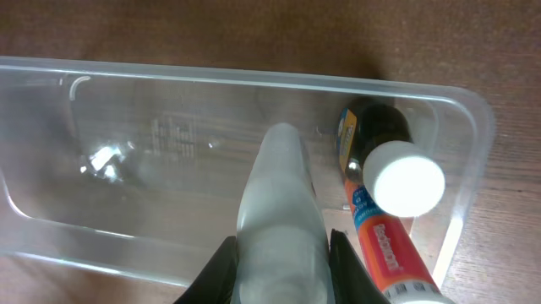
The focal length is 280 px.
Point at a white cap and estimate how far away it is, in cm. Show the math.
Pixel: (402, 176)
Edge pixels: (373, 150), (431, 209)
Size in the image = sqrt((431 - 373)**2 + (209 - 150)**2) = 83 px
Actual size ~ 3.4 cm
Depth = focal length * actual size / size in the image = 280 * 3.4 / 83 = 11.5 cm
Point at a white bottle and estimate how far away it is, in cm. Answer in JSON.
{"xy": [282, 270], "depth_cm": 7.5}
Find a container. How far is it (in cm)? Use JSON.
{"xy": [130, 138], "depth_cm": 25.9}
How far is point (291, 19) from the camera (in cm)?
20.6
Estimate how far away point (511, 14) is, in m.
0.184
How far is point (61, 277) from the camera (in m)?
0.342
